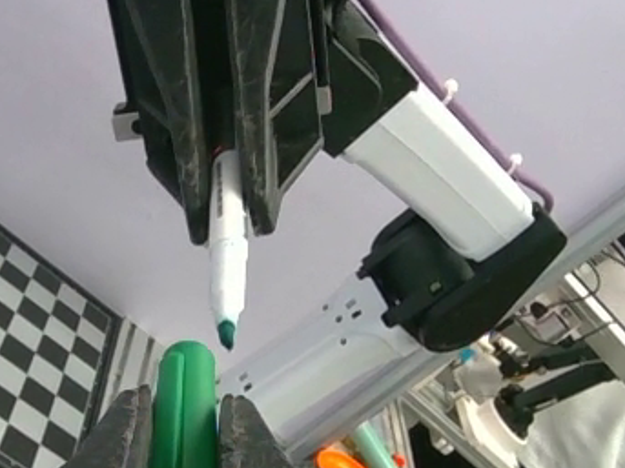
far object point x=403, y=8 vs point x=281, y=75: point x=403, y=8
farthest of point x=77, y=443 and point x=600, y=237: point x=600, y=237
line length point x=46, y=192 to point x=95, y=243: 3.2 inches
